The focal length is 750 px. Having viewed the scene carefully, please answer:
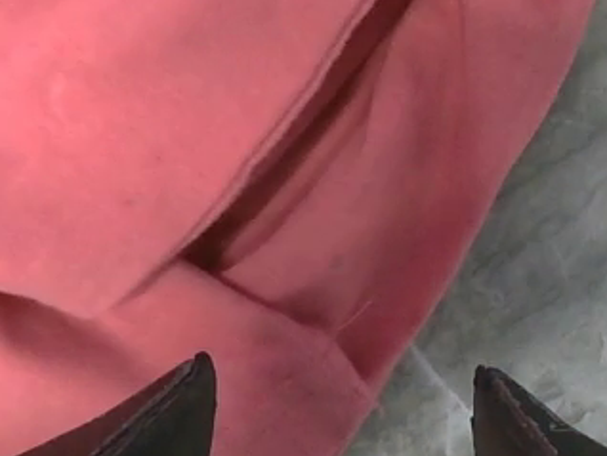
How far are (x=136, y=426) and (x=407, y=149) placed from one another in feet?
0.304

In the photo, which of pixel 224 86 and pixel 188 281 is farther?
pixel 188 281

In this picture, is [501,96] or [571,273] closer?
[501,96]

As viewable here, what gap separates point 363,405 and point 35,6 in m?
0.115

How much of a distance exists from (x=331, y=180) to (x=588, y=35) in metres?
0.076

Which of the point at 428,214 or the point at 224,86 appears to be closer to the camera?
the point at 224,86

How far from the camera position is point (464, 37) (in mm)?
160

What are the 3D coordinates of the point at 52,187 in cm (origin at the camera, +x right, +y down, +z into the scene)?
(-5.0, -0.8, 15.5)

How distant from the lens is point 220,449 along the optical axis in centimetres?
17.7

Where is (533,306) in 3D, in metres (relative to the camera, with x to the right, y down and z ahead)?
(0.062, 0.021, 0.197)

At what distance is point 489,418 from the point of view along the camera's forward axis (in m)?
0.124

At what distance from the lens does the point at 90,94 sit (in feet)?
0.509

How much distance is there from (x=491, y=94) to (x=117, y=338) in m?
0.100

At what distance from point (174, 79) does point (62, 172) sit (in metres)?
0.029

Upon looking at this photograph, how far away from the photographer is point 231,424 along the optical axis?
0.177 meters

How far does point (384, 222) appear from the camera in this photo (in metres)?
0.176

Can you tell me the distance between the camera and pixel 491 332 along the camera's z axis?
0.649ft

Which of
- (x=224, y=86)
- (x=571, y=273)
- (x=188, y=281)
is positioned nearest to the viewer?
(x=224, y=86)

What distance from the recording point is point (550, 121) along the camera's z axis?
0.189 metres

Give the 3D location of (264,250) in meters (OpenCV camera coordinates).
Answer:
(-0.009, 0.006, 0.177)

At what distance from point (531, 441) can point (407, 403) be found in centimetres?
10.5

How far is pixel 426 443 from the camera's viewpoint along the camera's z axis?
0.202 m

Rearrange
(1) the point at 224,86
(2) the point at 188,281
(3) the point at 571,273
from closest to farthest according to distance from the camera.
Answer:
1. (1) the point at 224,86
2. (2) the point at 188,281
3. (3) the point at 571,273
